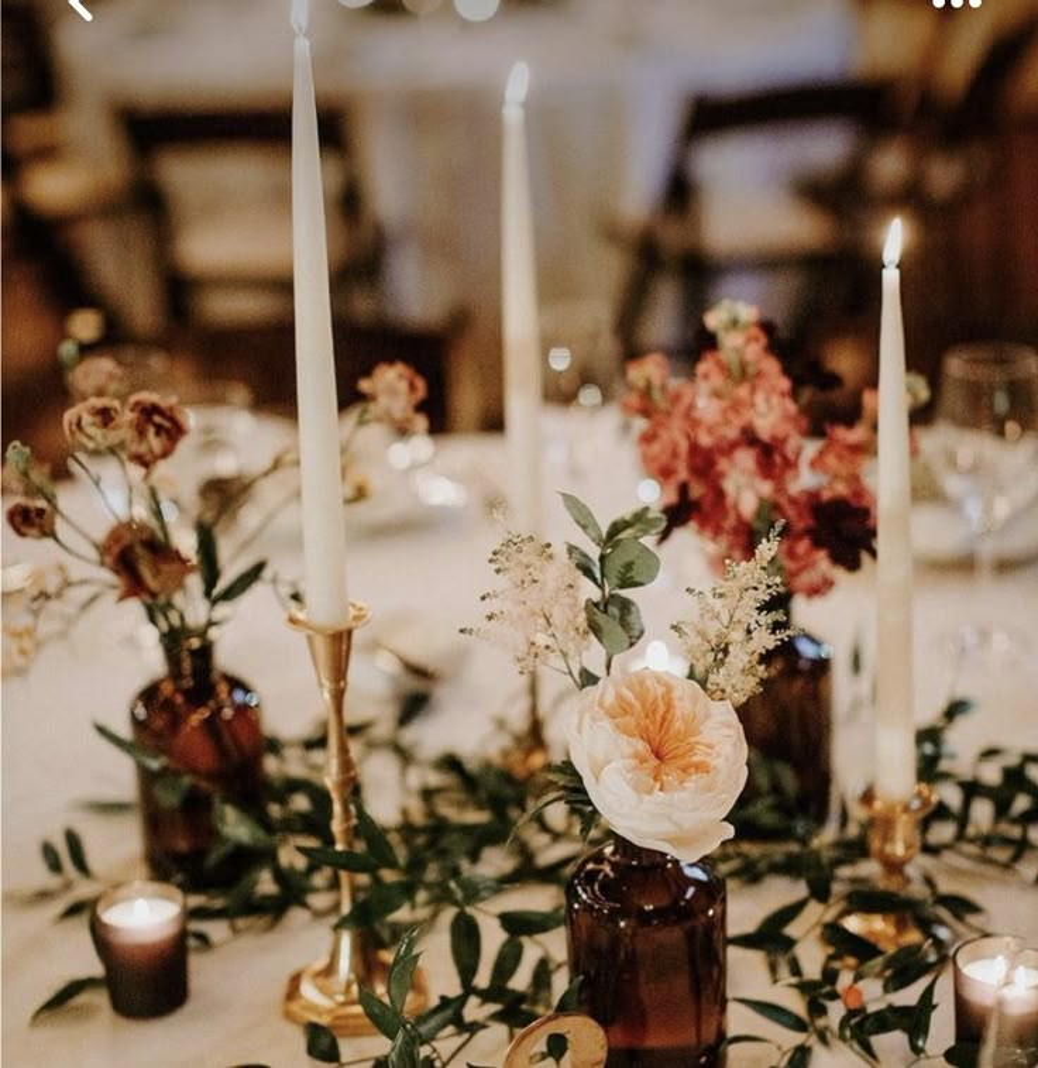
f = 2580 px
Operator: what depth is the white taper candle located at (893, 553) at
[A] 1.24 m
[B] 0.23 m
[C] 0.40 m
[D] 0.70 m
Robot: A
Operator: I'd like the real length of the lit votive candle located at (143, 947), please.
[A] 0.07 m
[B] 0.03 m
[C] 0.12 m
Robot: A
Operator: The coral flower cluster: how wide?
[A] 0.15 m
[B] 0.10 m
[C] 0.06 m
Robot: A
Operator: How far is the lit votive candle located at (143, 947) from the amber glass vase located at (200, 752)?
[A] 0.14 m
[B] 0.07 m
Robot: A
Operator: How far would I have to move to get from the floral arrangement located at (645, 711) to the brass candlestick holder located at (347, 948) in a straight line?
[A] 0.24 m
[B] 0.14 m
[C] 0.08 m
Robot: A
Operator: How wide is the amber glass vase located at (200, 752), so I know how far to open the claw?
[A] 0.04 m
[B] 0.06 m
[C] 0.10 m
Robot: B
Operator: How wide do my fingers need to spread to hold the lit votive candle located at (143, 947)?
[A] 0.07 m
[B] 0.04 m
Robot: B
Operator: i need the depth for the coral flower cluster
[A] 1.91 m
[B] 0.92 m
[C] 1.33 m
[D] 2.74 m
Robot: C
